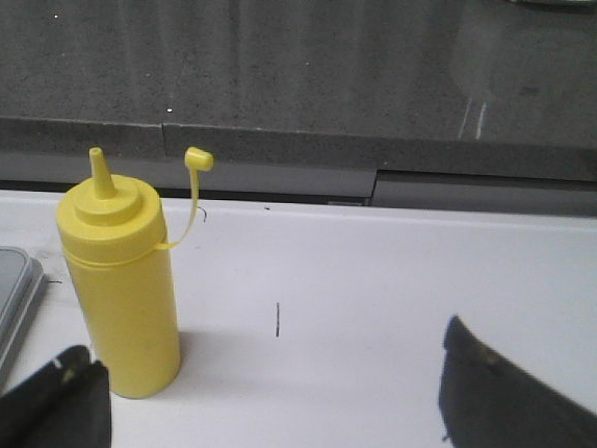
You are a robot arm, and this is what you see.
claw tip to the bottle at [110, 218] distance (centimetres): 19.6
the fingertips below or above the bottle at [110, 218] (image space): below
